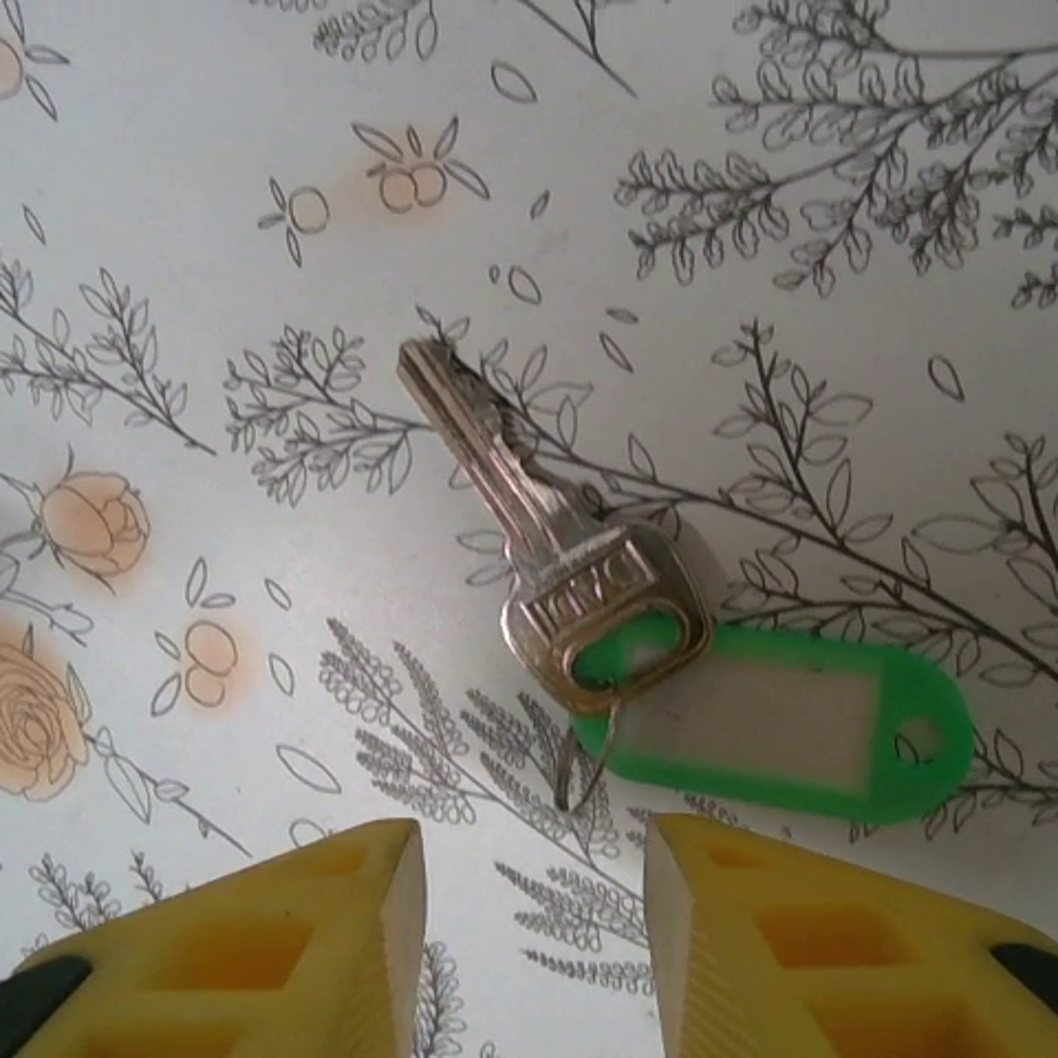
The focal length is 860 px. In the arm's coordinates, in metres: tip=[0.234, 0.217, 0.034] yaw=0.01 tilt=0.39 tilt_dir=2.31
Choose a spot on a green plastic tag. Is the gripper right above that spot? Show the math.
Green plastic tag: at (783, 730)
Where the gripper would land: (579, 765)
Gap right in the image ≈ 0.026 m
Gap up in the image ≈ 0.008 m
Image right, in the arm's axes = (cos(yaw), sin(yaw)) = (cos(0.01), sin(0.01)) = (1.000, 0.010)
Image up, in the arm's axes = (-sin(yaw), cos(yaw)) = (-0.010, 1.000)
Move = gap right × image right + gap up × image up = 0.026 × (1.000, 0.010) + 0.008 × (-0.010, 1.000) = (0.026, 0.008) m
Target = tip + move = (0.234, 0.217) + (0.026, 0.008) = (0.260, 0.225) m
Distance to move = √(0.026² + 0.008²) = 0.027 m
Lined up (within 0.02 m)? 0.027 ≥ 0.02, so no
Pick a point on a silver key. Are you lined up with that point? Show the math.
Silver key: at (552, 554)
Where the gripper would land: (579, 765)
Gap right in the image ≈ -0.004 m
Gap up in the image ≈ 0.029 m
Image right, in the arm's axes = (cos(yaw), sin(yaw)) = (cos(0.01), sin(0.01)) = (1.000, 0.010)
Image up, in the arm's axes = (-sin(yaw), cos(yaw)) = (-0.010, 1.000)
Move = gap right × image right + gap up × image up = -0.004 × (1.000, 0.010) + 0.029 × (-0.010, 1.000) = (-0.004, 0.029) m
Target = tip + move = (0.234, 0.217) + (-0.004, 0.029) = (0.230, 0.246) m
Distance to move = √((-0.004)² + 0.029²) = 0.029 m
Lined up (within 0.02 m)? 0.029 ≥ 0.02, so no
